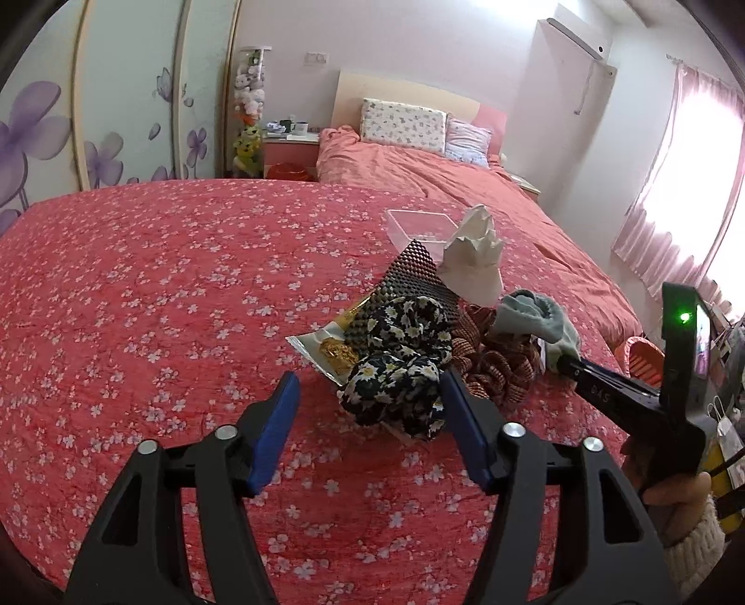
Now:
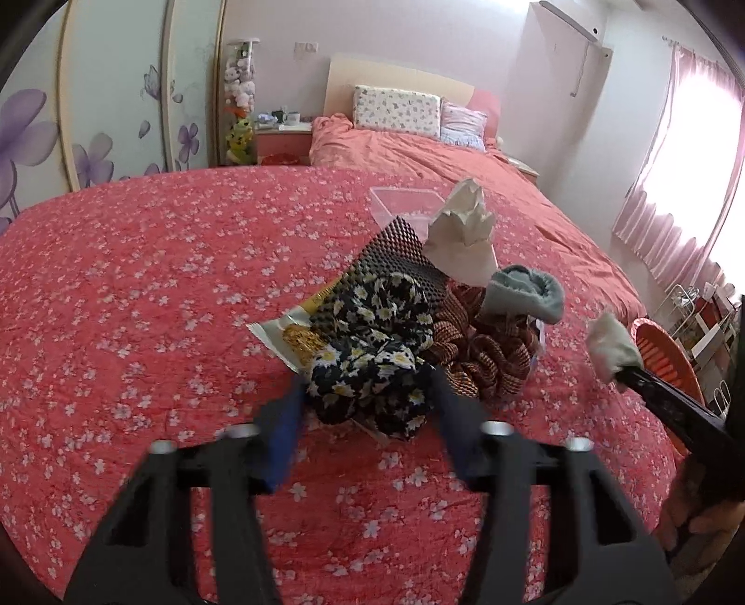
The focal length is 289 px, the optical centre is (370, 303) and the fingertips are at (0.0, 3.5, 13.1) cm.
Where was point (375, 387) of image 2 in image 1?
[408, 395]
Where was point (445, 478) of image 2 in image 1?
[458, 475]
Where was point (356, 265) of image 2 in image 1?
[382, 286]
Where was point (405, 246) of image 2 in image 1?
[422, 268]
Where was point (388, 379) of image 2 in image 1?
[417, 388]
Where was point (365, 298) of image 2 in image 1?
[395, 317]
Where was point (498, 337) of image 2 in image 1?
[506, 353]
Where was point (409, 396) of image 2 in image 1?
[432, 403]
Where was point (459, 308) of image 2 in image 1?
[473, 327]
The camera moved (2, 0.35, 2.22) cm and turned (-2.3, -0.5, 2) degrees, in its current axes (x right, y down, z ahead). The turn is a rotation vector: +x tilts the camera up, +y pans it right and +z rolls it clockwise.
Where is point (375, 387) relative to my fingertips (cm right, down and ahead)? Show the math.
Same point in image 1: (408, 395)
Lens distortion: small
Corrected for the turn = (408, 395) rotated by (2.3, 0.5, -2) degrees = (413, 381)
Disparity in x = 413 − 375 = 38 px
Pixels from centre = 413 − 370 = 43 px
Depth = (focal length × move right − pixels from centre × move ahead) ÷ disparity = (289 × 2 − 43 × 2.22) ÷ 38 = (578 − 95.46) ÷ 38 = 482.54 ÷ 38 = 12.7 cm
Right of the camera = (x − centre x) × depth ÷ focal length = (375 − 370) × 12.7 ÷ 289 = 0.2 cm
Down from the camera = (y − centre y) × depth ÷ focal length = (387 − 303) × 12.7 ÷ 289 = 3.7 cm
Offset = (right, down, depth) − fingertips = (0.2, 3.7, 12.7) − (0.0, 3.5, 13.1) = (0.2, 0.2, -0.4) cm
Would closing now pinch that exact spot? yes
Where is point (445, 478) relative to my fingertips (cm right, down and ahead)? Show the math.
Same point in image 1: (458, 475)
Lens distortion: too large to triangulate
Depth ≈ 14.0 cm
Right of the camera ≈ 4.3 cm
Down from the camera ≈ 10.1 cm
Offset = (right, down, depth) − fingertips = (4.3, 10.1, 14.0) − (0.0, 3.5, 13.1) = (4.3, 6.6, 0.9) cm
Would closing now pinch that exact spot? no
